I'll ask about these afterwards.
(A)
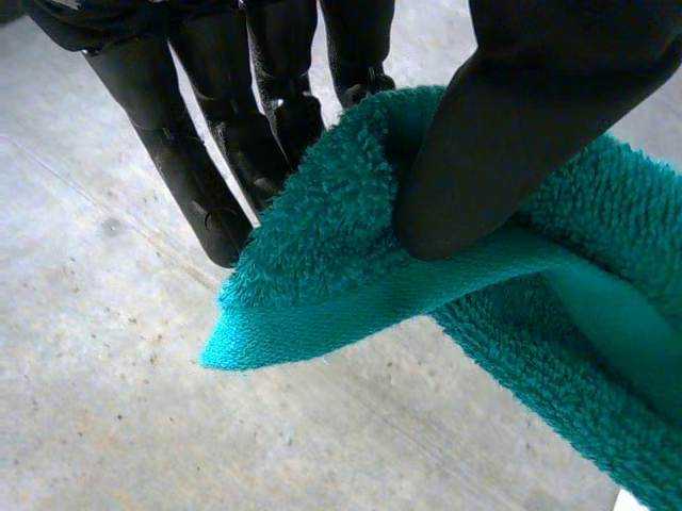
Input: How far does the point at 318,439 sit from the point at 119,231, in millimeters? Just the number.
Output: 571
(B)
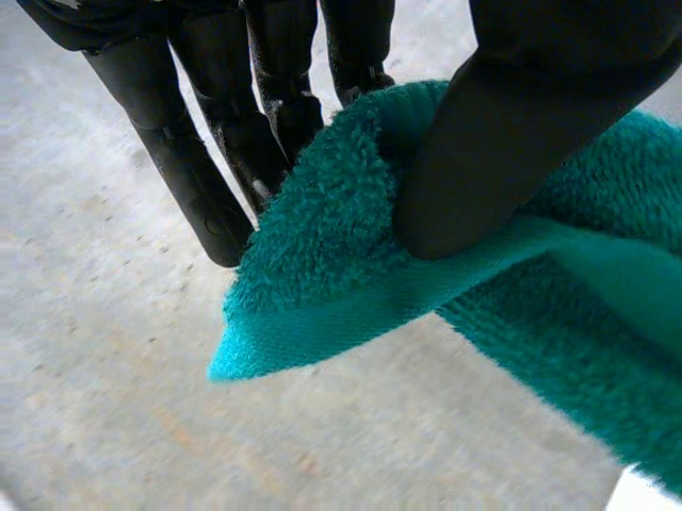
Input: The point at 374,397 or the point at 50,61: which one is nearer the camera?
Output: point at 374,397
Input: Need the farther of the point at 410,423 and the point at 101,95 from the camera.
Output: point at 101,95
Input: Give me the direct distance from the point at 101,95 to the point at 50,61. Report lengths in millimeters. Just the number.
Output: 163
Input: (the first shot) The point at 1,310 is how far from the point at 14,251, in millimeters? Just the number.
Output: 125
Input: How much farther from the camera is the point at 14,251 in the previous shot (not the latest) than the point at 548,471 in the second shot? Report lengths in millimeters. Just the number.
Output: 153
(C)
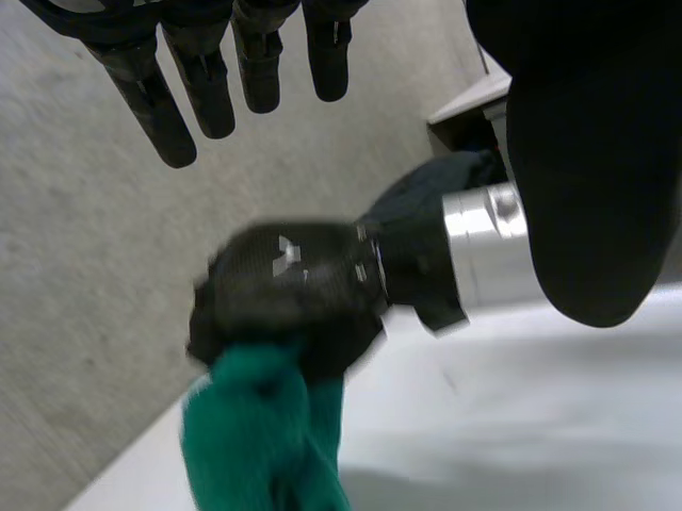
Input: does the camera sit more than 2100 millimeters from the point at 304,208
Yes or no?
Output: No.
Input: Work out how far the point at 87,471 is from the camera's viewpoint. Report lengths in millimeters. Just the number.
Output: 626
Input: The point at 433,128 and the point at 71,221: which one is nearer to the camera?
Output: point at 71,221
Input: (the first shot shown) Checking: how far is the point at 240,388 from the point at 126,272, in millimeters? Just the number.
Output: 328
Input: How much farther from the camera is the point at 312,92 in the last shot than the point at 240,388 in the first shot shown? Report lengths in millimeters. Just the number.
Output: 461
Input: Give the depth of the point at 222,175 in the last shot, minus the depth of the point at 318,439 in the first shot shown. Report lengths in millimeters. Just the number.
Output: 205
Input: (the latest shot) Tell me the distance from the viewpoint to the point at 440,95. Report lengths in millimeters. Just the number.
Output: 1923
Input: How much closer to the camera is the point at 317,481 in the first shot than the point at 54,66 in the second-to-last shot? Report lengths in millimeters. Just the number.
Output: 267
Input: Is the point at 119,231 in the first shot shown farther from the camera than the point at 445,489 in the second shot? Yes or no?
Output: Yes.
